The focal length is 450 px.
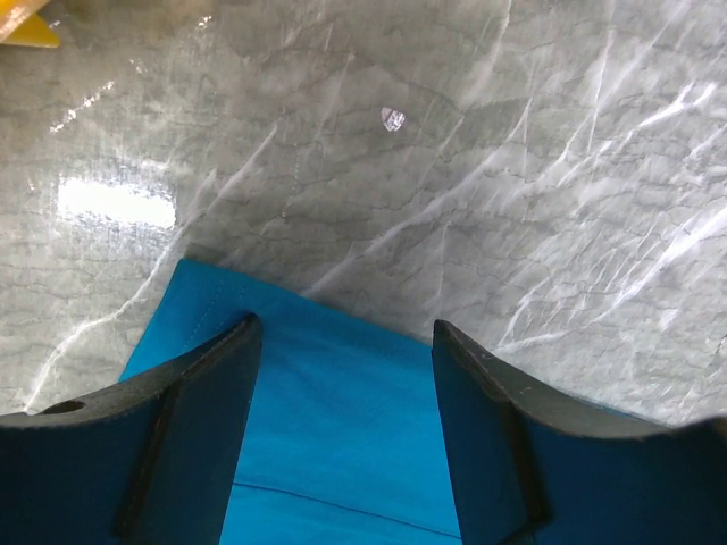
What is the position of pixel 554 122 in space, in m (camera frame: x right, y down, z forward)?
(0.061, -0.048, 0.139)

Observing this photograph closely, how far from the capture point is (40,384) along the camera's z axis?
0.488 ft

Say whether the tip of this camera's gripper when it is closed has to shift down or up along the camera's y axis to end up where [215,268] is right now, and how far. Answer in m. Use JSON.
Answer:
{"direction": "up", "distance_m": 0.020}

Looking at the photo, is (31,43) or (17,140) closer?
(31,43)

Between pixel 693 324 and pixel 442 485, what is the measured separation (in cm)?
13.3

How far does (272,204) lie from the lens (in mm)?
135

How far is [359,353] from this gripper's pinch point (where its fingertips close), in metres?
0.02

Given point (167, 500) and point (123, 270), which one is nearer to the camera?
point (167, 500)

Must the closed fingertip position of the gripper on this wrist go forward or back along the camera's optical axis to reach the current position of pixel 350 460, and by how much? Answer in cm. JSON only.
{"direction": "forward", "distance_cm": 4.3}

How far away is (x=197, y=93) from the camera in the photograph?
118 mm

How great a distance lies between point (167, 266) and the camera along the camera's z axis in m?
0.14

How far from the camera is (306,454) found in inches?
7.35

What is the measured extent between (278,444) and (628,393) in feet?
0.53

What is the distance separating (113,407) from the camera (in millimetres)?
75

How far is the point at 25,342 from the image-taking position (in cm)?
14.1

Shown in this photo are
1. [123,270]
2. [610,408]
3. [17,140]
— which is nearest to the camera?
[17,140]

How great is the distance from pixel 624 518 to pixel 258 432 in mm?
151

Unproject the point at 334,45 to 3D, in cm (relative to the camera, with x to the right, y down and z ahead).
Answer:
(-0.7, -6.2, 11.9)

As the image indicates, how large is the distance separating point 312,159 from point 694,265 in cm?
15.8

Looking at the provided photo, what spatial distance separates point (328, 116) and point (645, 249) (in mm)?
130

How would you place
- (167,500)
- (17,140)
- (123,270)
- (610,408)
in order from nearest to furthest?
(167,500), (17,140), (123,270), (610,408)

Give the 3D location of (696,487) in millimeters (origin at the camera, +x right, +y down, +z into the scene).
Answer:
(28, 18, 37)

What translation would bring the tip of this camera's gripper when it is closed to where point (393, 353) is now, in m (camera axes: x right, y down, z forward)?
(0.018, 0.012, 0.019)

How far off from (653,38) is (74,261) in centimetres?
18.7

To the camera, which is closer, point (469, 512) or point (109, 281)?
point (469, 512)

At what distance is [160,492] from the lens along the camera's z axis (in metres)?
0.08

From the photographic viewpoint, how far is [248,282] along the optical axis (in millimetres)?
145
